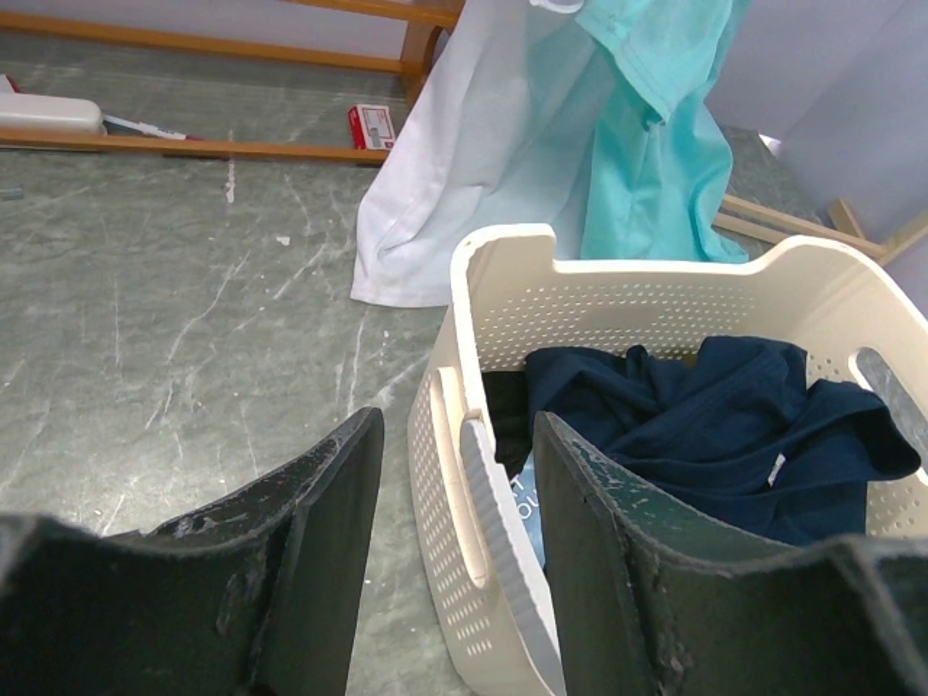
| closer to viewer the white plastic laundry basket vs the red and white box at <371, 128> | white plastic laundry basket |
